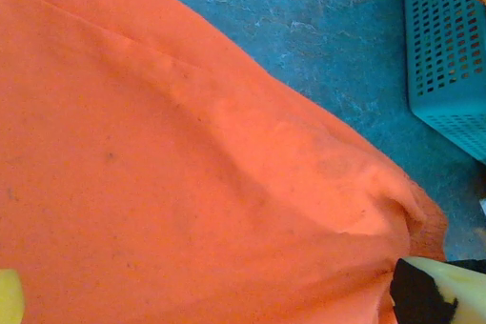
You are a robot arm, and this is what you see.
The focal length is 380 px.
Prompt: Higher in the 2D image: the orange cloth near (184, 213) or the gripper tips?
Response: the orange cloth near (184, 213)

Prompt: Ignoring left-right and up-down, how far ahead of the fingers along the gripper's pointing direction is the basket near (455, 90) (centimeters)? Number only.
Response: 33.4

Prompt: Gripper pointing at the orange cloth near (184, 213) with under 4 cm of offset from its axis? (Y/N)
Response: N

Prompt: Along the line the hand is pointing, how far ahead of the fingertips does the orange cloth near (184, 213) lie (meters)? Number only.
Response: 0.120

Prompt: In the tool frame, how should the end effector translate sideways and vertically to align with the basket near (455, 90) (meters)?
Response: right 0.281, down 0.060

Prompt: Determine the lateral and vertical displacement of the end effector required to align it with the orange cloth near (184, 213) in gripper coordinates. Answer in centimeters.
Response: left 1.3, down 7.1

